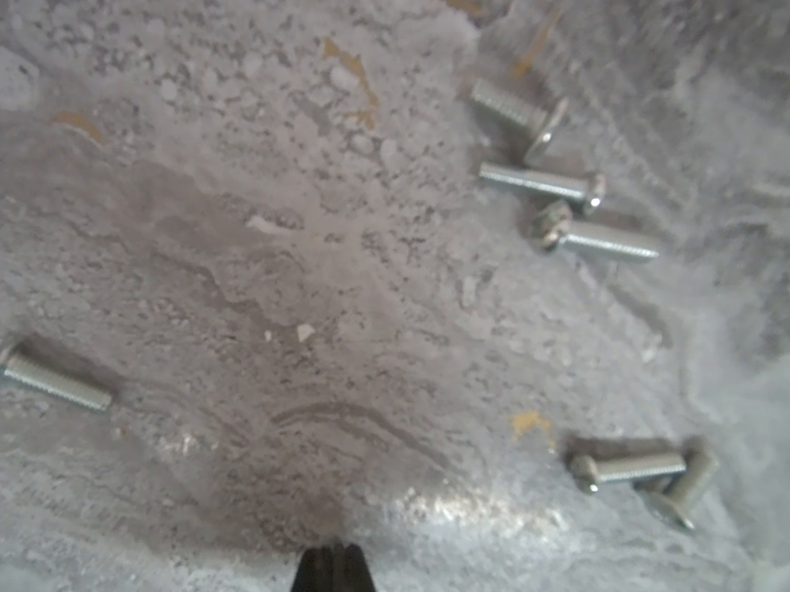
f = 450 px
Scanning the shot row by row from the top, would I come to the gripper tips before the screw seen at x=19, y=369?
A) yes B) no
B
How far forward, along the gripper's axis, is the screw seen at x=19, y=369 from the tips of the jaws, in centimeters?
1.6cm
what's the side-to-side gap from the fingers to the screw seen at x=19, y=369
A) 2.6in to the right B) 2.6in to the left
B
